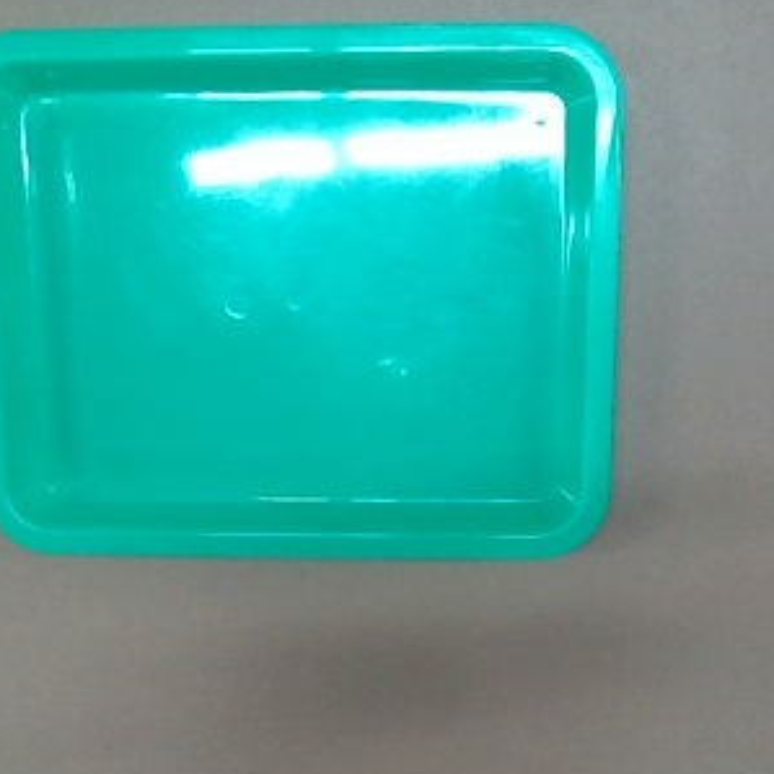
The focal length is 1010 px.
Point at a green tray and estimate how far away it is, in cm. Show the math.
Pixel: (288, 291)
Opposite edges: (286, 27), (286, 555)
Span in pixels = 555 - 27 = 528 px
Physical span ≈ 26.3 cm
Distance = focal length · physical span / span in pixels = 1010 · 26.3 / 528 = 50.3 cm
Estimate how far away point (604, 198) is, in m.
0.49
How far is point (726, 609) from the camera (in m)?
0.55
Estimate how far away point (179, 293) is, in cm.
53.5
